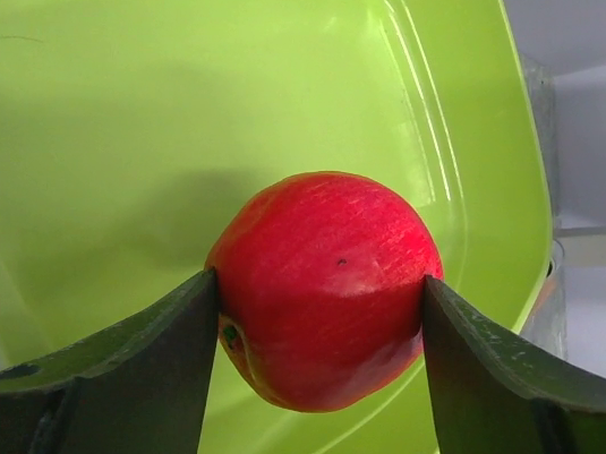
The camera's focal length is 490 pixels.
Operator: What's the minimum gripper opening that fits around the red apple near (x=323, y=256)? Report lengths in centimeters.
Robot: 7.1
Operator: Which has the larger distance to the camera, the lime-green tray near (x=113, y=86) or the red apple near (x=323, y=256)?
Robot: lime-green tray
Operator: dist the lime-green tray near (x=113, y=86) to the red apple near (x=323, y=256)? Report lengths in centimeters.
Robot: 13.8
